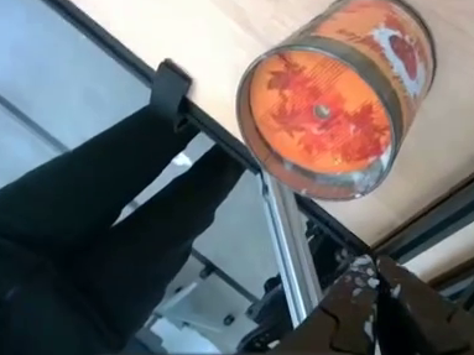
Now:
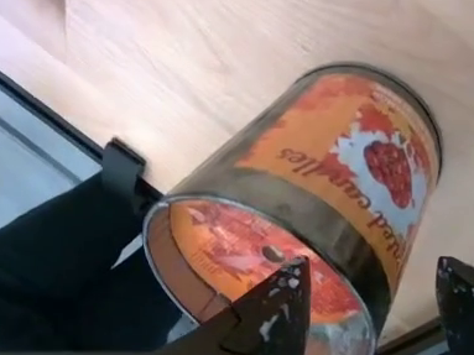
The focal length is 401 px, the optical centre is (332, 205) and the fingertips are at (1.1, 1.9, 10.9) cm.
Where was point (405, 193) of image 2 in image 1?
[413, 72]
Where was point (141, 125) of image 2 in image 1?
[193, 47]
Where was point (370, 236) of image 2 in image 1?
[394, 84]
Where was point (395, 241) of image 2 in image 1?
[407, 95]
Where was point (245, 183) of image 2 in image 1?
[320, 41]
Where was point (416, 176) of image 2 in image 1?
[419, 64]
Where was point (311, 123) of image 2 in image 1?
[353, 19]
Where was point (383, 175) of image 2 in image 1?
[400, 55]
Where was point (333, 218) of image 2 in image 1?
[374, 66]
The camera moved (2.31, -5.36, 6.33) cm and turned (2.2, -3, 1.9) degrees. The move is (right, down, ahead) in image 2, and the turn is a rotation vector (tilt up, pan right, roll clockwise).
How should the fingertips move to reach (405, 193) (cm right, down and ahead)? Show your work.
In image 1: (413, 72)
Lens distortion: small
Without the rotation = (413, 72) rotated by (-2.2, 3, -1.9) degrees = (430, 84)
Parallax in y = 84 - 193 = -109 px
Pixels from centre = 84 - 205 = -121 px
Depth = (focal length * move down - pixels from centre * move ahead) / parallax = (401 * (-5.36) - (-121) * 6.33) / (-109) = (-2149.36 - (-765.93)) / (-109) = -1383.43 / (-109) = 12.7 cm
Right of the camera = (x - centre x) * depth / focal length = (405 - 332) * 12.7 / 401 = 2.3 cm
Down from the camera = (y - centre y) * depth / focal length = (193 - 205) * 12.7 / 401 = -0.4 cm
From the fingertips = (right, down, depth) - fingertips = (2.3, -0.4, 12.7) - (1.1, 1.9, 10.9) = (1.2, -2.3, 1.8) cm
If I closed now, would that point be between the fingertips? no
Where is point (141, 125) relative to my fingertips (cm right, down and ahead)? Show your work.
In image 1: (193, 47)
Lens distortion: small
Without the rotation = (193, 47) rotated by (-2.2, 3, -1.9) degrees = (213, 71)
Parallax in x = 213 - 141 = 72 px
Pixels from centre = 213 - 332 = -119 px
Depth = (focal length * move right - pixels from centre * move ahead) / parallax = (401 * 2.31 - (-119) * 6.33) / 72 = (926.31 - (-753.27)) / 72 = 1679.58 / 72 = 23.3 cm
Right of the camera = (x - centre x) * depth / focal length = (141 - 332) * 23.3 / 401 = -11.1 cm
Down from the camera = (y - centre y) * depth / focal length = (125 - 205) * 23.3 / 401 = -4.6 cm
From the fingertips = (right, down, depth) - fingertips = (-11.1, -4.6, 23.3) - (1.1, 1.9, 10.9) = (-12.2, -6.5, 12.4) cm
If I closed now, would that point be between the fingertips? no
